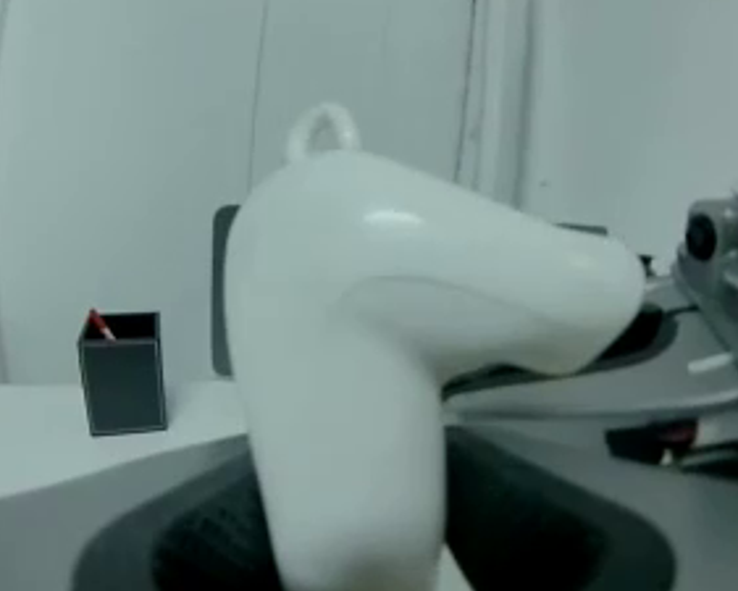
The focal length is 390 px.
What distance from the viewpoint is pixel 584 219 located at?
0.869 metres

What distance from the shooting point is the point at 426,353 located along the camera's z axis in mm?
81

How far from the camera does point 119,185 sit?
22.75 inches

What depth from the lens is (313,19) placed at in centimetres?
64.0

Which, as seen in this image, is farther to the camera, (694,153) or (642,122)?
(642,122)

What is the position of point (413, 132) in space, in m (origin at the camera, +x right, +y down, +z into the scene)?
(0.101, -0.357, 0.820)

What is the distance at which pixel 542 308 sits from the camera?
75 millimetres

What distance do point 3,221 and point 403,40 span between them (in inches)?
33.18

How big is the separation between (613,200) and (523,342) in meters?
0.914

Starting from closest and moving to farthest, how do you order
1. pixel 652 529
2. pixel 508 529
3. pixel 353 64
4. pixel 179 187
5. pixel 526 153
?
pixel 652 529 → pixel 508 529 → pixel 179 187 → pixel 353 64 → pixel 526 153

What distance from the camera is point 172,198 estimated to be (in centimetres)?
62.8

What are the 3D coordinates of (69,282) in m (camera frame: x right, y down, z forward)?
(-0.512, -0.008, 0.584)

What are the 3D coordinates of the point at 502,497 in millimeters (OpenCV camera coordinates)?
(30, 46, 84)

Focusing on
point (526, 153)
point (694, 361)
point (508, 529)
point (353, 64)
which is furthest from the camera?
point (526, 153)

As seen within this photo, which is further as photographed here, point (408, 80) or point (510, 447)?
point (408, 80)

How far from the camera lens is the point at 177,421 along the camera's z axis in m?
0.440

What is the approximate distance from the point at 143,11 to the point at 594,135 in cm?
97.4

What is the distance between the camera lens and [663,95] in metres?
0.663

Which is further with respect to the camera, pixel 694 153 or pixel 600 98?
pixel 600 98

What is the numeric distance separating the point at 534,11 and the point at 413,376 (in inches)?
45.52

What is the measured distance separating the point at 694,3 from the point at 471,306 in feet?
3.357

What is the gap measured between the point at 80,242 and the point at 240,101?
14.75 inches

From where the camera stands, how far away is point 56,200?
1.751 ft
